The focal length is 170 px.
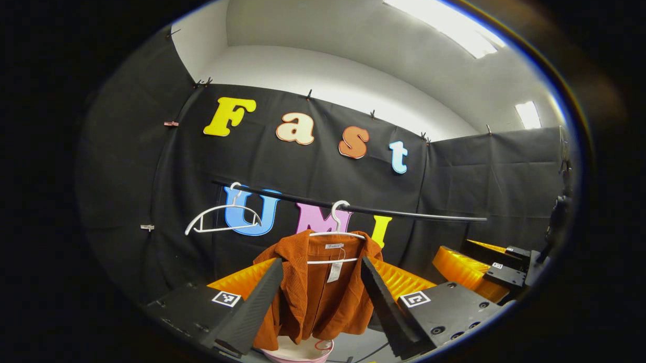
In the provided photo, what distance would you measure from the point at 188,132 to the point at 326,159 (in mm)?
936

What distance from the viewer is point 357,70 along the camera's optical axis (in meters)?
1.509

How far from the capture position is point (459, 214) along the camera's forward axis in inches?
27.79

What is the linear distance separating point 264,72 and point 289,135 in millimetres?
1039

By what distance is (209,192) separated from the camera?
78.2 cm

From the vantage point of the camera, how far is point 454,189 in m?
0.773

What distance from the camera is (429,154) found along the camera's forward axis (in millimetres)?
1027

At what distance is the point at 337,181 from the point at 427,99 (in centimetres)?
172.0

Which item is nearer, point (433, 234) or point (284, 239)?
point (284, 239)

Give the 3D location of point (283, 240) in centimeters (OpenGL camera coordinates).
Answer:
(-8.8, -15.1, -34.7)

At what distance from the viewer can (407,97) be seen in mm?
1468

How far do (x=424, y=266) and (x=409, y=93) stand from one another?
1.920 m

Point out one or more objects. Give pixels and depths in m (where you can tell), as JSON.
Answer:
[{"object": "empty white hanger", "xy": [222, 218]}, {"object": "rust-orange corduroy jacket", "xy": [315, 292], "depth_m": 0.395}, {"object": "laundry hamper", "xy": [301, 353]}, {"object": "black rail", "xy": [353, 207], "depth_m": 0.401}]

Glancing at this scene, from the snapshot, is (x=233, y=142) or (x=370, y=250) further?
(x=233, y=142)

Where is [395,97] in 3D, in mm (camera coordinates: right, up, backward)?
(782, 1033, -1465)

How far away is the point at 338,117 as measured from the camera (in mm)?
1038

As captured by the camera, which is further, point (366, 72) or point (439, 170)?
point (366, 72)

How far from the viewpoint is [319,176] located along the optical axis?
3.112 feet
